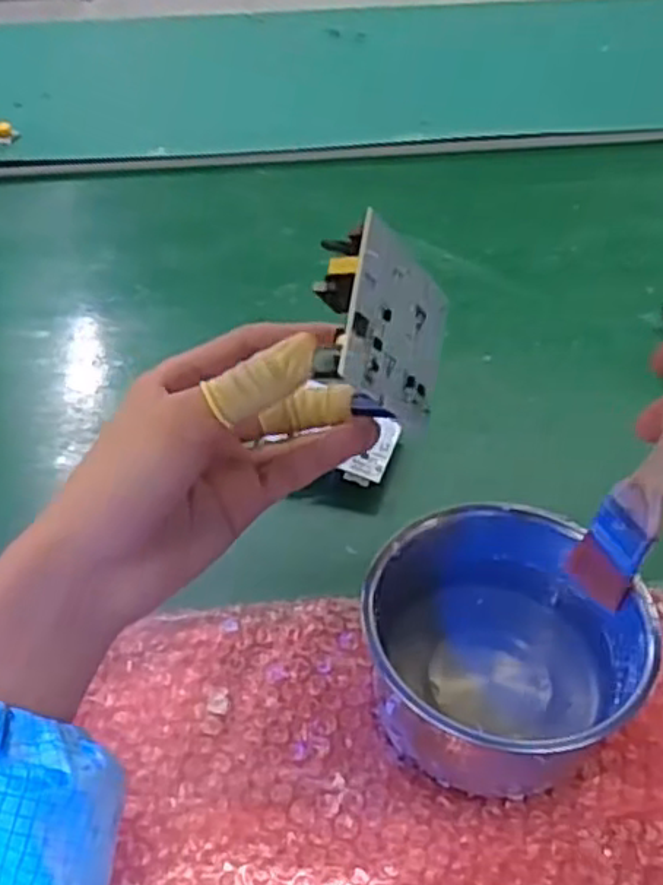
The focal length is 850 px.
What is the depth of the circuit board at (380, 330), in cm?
33.3
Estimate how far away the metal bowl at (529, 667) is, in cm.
38.4
